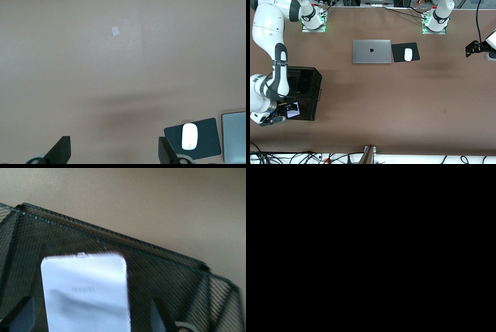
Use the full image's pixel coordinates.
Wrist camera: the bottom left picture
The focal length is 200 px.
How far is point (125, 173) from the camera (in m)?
0.24
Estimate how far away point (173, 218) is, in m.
0.24
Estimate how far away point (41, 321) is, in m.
0.26
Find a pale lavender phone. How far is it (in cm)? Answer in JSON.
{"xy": [86, 307], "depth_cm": 16.9}
